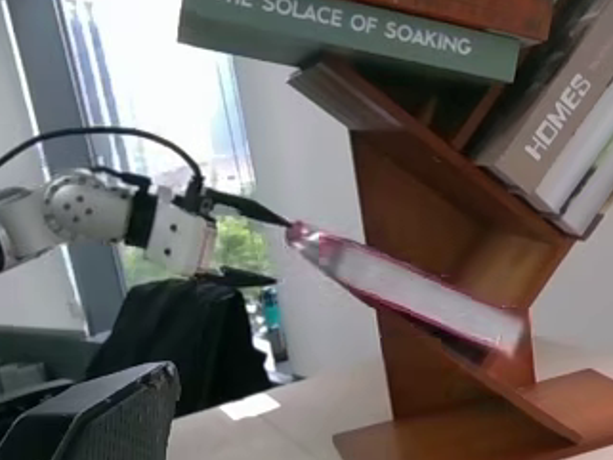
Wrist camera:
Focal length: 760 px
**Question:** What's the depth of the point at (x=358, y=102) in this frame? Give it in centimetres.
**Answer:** Around 54.2cm.

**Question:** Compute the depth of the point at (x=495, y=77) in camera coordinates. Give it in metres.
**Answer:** It's 0.495m away.

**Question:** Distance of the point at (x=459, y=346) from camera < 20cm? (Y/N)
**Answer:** N.

